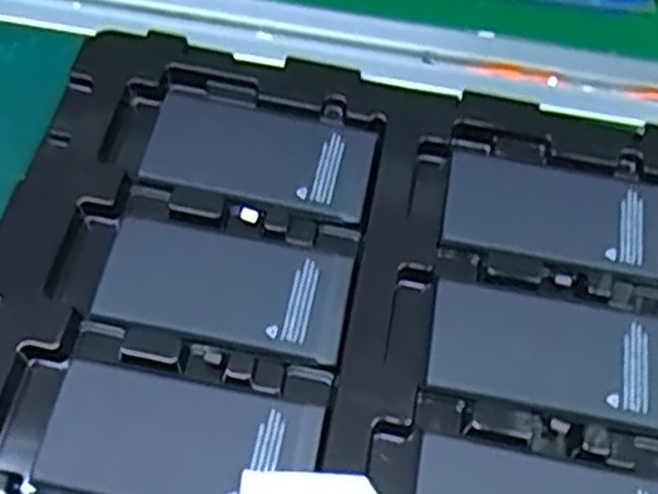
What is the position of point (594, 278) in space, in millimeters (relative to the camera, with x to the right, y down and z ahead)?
(99, 12, 304)

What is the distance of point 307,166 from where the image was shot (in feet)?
1.05

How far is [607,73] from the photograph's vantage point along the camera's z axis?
39.9cm

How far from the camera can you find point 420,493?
263mm

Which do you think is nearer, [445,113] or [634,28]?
[445,113]

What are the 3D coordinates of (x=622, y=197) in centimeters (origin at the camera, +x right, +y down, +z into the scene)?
(11.6, -2.0, 32.3)

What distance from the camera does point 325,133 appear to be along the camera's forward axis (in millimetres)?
328

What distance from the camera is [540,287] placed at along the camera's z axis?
303 millimetres

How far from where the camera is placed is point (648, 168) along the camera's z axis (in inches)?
12.83

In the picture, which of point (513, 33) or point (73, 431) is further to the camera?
point (513, 33)

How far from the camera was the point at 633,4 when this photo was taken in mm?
418

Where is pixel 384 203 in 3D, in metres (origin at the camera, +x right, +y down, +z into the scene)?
(0.021, -0.017, 0.309)

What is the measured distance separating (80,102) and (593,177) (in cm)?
20.9

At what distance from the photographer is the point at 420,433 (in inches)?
10.71

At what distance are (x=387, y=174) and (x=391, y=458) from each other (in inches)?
4.32

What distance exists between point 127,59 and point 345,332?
0.494 ft

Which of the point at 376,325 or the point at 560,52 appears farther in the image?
the point at 560,52

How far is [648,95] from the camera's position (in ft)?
1.28

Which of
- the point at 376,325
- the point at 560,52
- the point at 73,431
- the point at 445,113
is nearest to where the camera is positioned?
the point at 73,431

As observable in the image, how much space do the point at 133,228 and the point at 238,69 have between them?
9.0 cm

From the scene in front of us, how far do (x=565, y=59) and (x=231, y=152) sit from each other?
0.606 feet

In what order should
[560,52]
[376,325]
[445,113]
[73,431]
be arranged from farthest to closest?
1. [560,52]
2. [445,113]
3. [376,325]
4. [73,431]

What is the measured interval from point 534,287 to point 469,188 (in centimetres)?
4.7
